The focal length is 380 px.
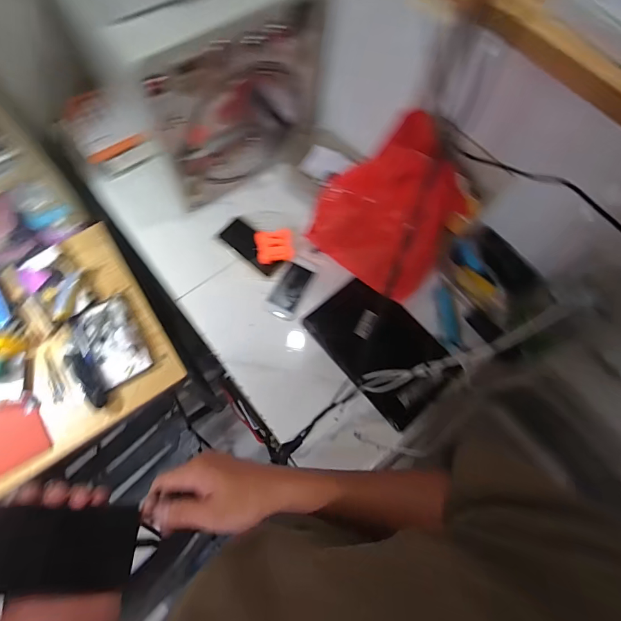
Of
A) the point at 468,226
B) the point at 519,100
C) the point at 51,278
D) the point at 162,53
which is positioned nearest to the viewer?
the point at 162,53

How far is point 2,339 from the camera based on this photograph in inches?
29.27

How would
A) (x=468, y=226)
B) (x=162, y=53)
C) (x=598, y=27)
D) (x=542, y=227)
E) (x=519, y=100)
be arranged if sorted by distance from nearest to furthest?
(x=598, y=27)
(x=162, y=53)
(x=519, y=100)
(x=542, y=227)
(x=468, y=226)

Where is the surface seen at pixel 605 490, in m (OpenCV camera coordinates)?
(0.511, 0.311, 0.717)

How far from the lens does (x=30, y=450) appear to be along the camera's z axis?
0.748 m

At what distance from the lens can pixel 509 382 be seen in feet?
2.548

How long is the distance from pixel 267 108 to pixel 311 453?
65.9 centimetres

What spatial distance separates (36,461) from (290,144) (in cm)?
82.1

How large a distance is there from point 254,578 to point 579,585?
0.231 metres

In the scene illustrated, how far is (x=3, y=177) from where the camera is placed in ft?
2.277

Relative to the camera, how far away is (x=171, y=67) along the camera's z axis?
519mm

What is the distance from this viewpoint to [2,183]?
70.0 centimetres

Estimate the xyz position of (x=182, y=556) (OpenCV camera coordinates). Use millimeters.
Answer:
(-194, 366, 588)

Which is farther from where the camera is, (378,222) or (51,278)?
(51,278)

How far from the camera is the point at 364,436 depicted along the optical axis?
2.294ft

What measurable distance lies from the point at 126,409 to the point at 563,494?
85.2 centimetres

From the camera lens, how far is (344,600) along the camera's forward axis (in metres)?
0.267

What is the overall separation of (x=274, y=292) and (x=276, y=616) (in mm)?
573

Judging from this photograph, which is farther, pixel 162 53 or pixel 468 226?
pixel 468 226

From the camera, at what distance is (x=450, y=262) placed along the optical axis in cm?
77.5

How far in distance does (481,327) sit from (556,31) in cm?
56.4

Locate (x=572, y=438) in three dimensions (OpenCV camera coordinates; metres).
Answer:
(0.484, 0.234, 0.757)
